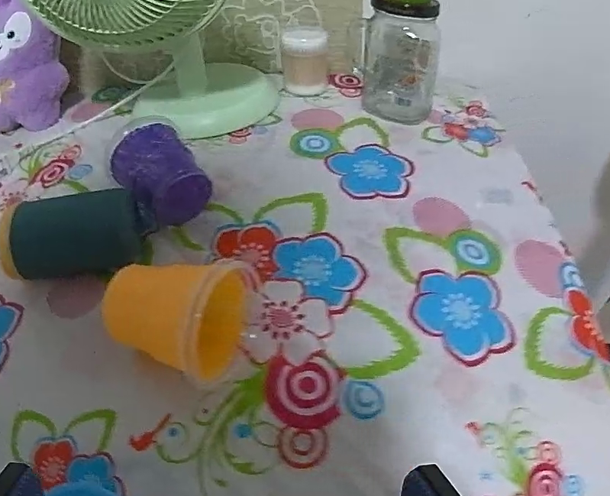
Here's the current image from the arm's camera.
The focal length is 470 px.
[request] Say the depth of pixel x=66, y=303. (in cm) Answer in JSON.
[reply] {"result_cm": 32.7}
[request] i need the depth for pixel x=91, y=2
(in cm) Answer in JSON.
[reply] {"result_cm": 34.5}
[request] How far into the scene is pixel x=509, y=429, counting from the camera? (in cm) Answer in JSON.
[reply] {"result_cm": 26.2}
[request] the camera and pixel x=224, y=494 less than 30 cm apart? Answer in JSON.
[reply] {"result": true}
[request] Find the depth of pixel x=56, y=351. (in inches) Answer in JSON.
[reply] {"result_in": 11.6}
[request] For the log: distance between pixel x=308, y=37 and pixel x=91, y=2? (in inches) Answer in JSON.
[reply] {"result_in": 10.0}
